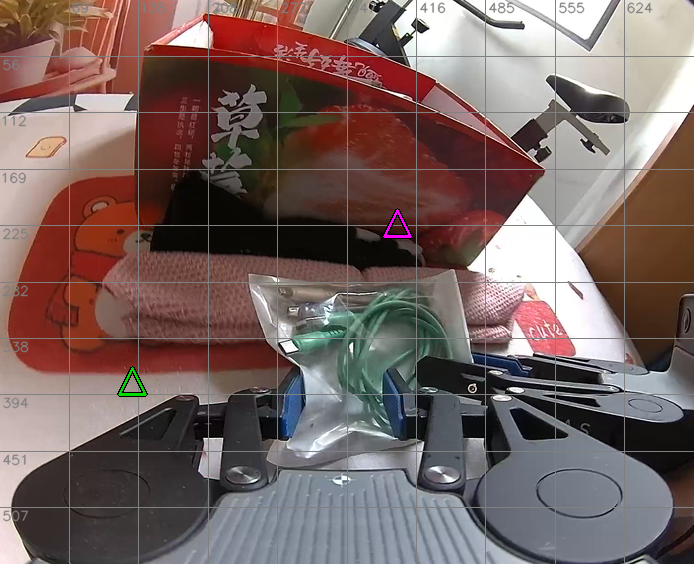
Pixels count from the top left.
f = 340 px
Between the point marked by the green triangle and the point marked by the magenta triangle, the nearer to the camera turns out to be the point marked by the green triangle.
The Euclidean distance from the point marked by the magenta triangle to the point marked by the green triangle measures 0.212 m.
